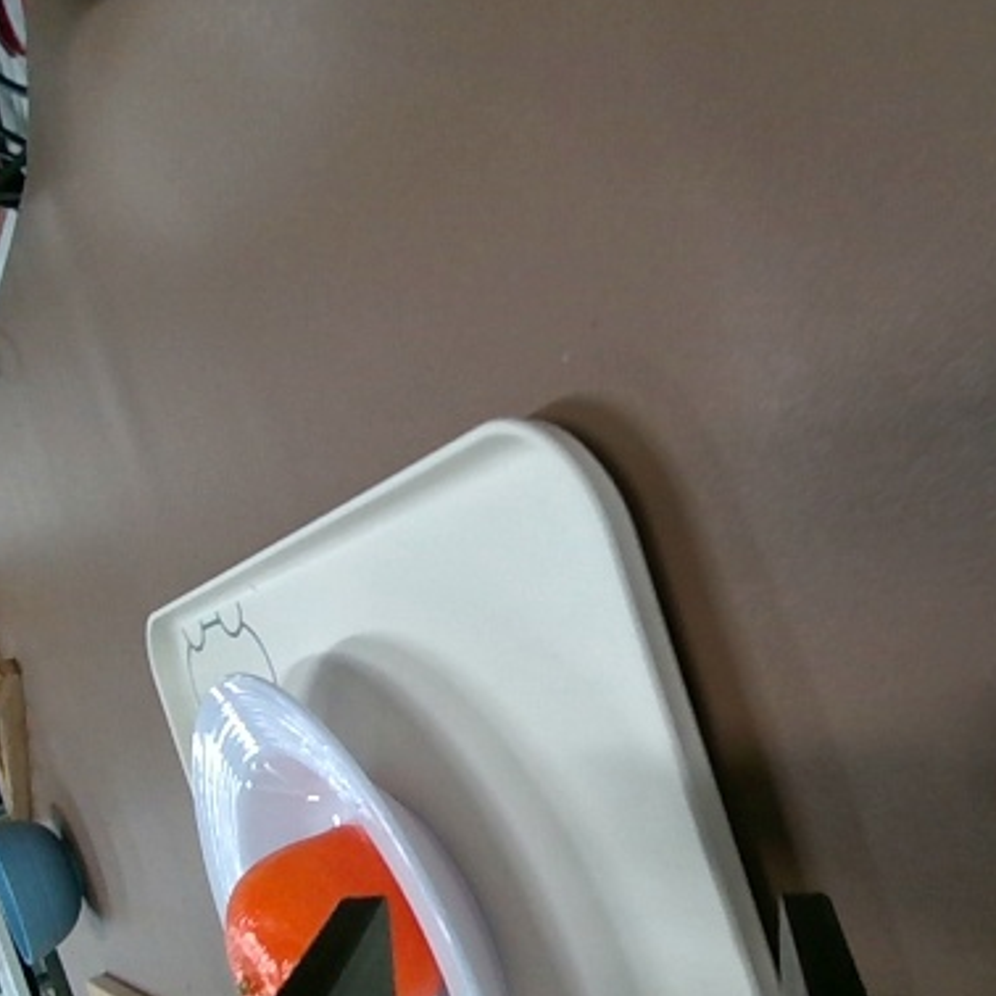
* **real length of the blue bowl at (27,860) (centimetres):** 11.4
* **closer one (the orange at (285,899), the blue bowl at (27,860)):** orange
